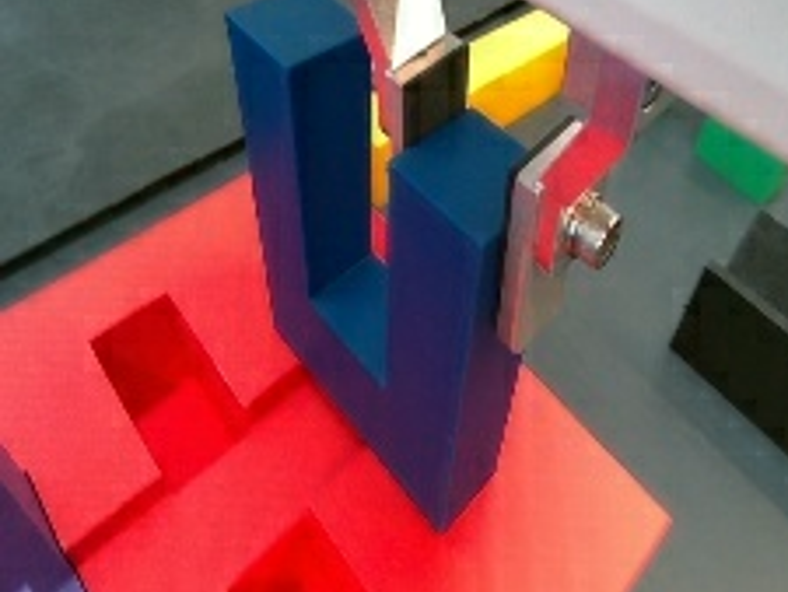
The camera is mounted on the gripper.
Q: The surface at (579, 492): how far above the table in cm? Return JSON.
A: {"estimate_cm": 5.3}
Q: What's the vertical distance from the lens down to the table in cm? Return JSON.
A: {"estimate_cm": 22.9}
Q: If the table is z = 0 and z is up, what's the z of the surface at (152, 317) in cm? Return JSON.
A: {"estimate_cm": 4.7}
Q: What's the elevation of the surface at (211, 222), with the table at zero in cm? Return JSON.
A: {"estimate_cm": 5.4}
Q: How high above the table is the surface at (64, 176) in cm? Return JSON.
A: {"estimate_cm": 2.2}
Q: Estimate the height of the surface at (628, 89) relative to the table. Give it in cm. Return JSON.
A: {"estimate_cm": 18.2}
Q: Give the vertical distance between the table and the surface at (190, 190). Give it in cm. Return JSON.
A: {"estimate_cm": 0.0}
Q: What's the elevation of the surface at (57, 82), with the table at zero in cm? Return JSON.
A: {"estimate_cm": 5.0}
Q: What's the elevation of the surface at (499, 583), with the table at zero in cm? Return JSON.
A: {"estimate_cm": 5.3}
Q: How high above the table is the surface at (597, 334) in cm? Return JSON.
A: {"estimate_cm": 0.0}
